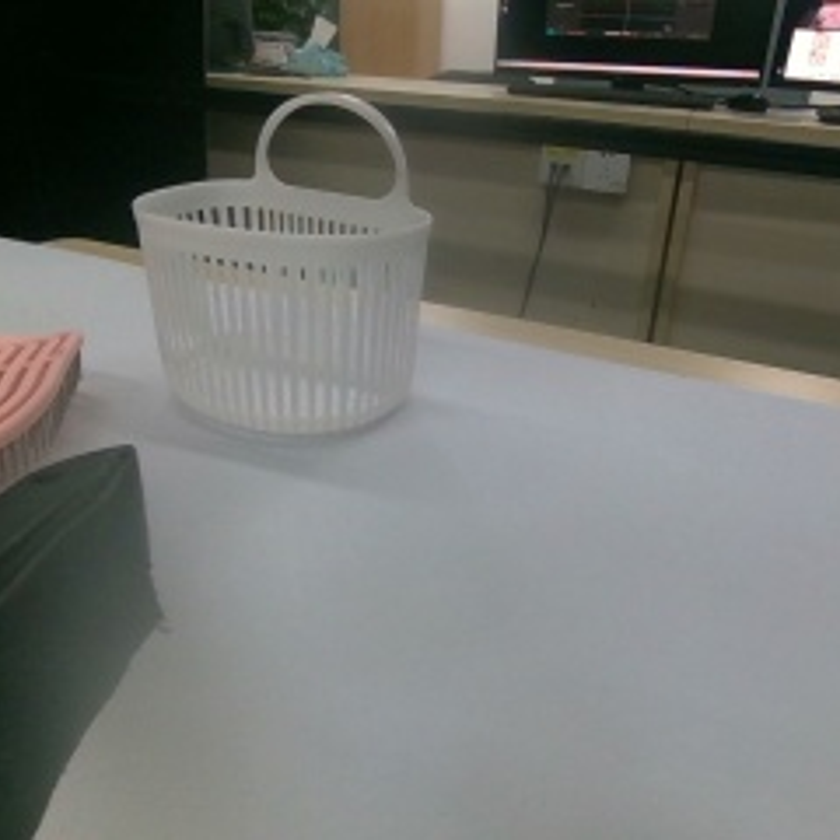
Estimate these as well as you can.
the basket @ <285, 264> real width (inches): 5
